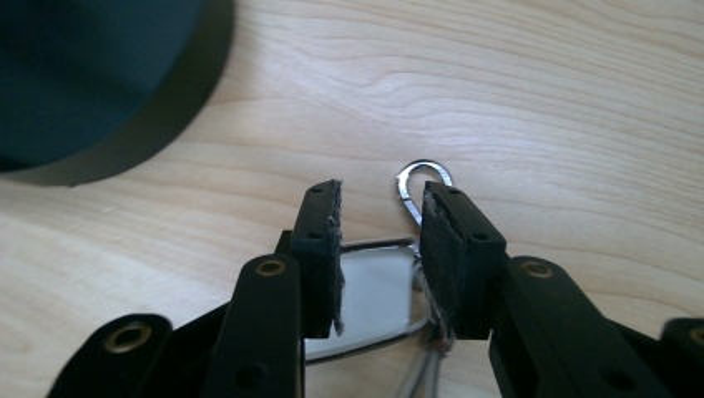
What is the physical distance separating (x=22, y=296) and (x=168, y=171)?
3.10 inches

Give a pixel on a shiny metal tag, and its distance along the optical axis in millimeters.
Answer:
(374, 299), 136 millimeters

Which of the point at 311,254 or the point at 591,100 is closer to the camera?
the point at 311,254

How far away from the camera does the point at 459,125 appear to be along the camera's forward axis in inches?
5.89

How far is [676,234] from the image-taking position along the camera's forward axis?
0.141 meters

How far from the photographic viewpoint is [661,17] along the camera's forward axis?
15.2 cm

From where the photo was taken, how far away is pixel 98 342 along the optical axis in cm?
5.5

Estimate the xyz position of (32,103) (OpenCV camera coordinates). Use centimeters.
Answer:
(-13.8, -4.1, 15.6)

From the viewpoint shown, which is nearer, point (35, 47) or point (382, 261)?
point (382, 261)

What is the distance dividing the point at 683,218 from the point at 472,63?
4.08 inches

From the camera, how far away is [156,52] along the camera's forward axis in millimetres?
155

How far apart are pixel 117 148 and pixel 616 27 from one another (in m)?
0.207

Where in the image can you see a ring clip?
(419, 186)

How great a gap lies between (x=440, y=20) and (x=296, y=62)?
0.065 metres

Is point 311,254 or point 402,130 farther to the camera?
point 402,130

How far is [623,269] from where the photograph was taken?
140 mm

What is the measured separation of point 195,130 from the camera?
153mm

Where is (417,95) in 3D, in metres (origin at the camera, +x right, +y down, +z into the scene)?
(0.028, -0.043, 0.152)

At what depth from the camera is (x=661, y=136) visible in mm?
146
